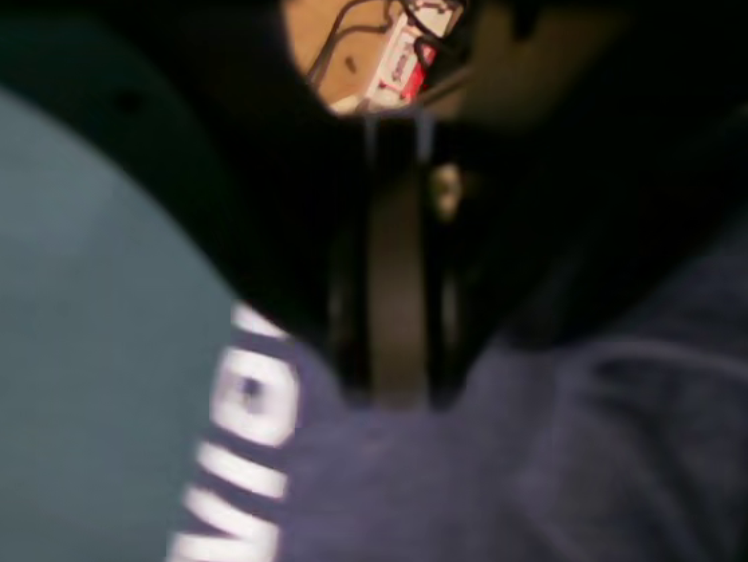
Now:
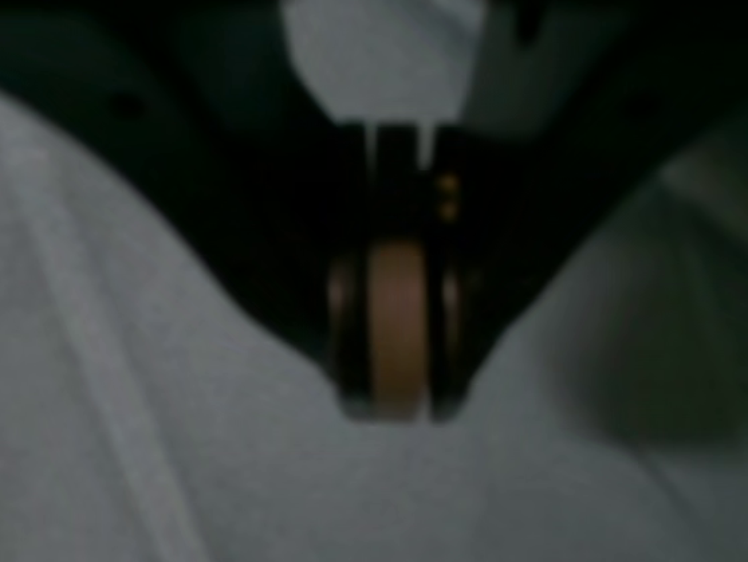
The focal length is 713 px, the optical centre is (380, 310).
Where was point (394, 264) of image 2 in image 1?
moved
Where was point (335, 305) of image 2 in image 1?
on the gripper
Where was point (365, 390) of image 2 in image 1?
on the gripper
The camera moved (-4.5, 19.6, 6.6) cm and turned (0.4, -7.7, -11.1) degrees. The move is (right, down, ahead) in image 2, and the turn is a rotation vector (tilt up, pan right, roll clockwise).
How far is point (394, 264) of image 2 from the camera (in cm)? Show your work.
In image 1: it moved, so can't triangulate
Depth by eye ≈ 8.9 cm
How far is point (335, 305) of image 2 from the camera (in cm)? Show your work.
In image 1: it moves with the camera, so can't triangulate
Depth by eye ≈ 9.0 cm
